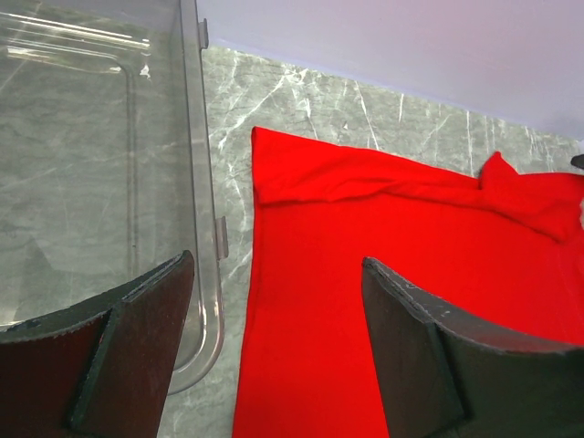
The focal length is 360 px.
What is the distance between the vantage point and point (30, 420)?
0.06m

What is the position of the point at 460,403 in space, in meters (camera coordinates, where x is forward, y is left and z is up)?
(0.064, -0.031, -0.033)

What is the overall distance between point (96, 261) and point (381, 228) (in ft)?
1.09

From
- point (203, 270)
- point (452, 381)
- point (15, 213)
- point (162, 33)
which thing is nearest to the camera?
point (452, 381)

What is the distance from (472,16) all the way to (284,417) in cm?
54.4

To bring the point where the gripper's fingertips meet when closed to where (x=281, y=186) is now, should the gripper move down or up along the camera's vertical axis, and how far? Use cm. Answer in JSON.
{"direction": "up", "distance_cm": 5.8}

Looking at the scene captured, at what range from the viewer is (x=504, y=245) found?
55.0 cm

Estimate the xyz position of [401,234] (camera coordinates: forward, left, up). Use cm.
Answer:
(47.9, -14.9, -1.8)

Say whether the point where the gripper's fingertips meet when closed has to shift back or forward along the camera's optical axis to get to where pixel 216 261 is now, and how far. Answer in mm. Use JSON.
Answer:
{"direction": "forward", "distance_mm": 127}

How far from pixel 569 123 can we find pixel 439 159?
0.39 meters

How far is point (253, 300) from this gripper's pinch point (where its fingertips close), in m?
0.23

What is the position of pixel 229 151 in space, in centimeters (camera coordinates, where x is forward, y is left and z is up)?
(42.5, 7.3, 8.2)

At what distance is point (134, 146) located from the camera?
0.38m

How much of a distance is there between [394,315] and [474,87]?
0.63m

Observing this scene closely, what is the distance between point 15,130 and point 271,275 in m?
0.29

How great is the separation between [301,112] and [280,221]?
0.17 metres

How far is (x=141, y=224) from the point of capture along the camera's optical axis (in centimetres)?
35.6

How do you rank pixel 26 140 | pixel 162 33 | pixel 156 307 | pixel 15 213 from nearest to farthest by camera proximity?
pixel 156 307
pixel 15 213
pixel 26 140
pixel 162 33

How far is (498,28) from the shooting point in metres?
0.50

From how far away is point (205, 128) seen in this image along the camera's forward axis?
31.7 centimetres

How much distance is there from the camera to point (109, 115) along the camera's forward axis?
382 millimetres

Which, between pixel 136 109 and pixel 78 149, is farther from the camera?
pixel 136 109

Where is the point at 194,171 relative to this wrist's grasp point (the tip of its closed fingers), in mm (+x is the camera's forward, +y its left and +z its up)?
(151, 75, 60)

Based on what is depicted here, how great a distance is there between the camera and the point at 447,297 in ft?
1.54

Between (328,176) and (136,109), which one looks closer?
(136,109)

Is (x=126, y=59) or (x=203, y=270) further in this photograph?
(x=126, y=59)

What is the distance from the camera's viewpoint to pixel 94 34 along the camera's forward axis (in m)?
0.41
